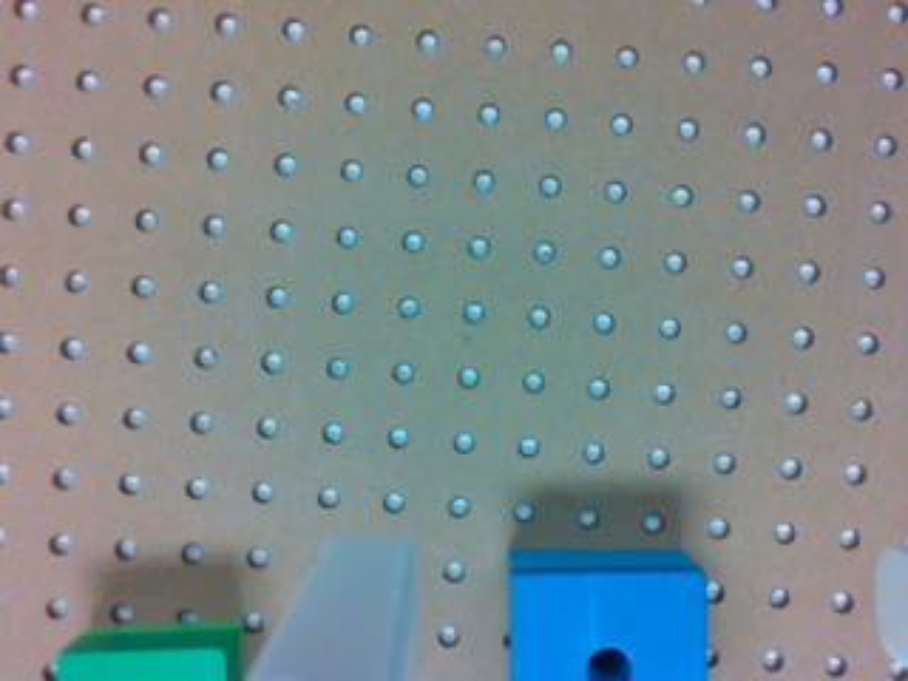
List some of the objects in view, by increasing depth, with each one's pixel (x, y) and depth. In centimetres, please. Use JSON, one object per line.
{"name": "blue block", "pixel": [574, 614], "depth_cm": 30.4}
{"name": "green block", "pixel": [185, 651], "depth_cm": 30.5}

